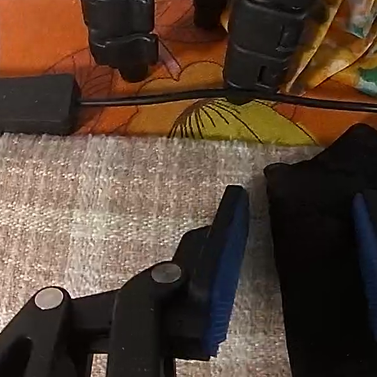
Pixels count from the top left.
> So is the spot at pixel (158,70) further from the camera than 25 cm, would you say? Yes or no?
No
> Looking at this photo, what's the depth of the black power box seen at (9,105)?
About 12.1 cm
> Of the spot at pixel (71,177) and the spot at pixel (67,305), which is a longer way from the camera?
The spot at pixel (71,177)
> Please compute the straight-line distance between the black power box seen at (9,105) and the spot at pixel (136,312).
About 8.2 cm
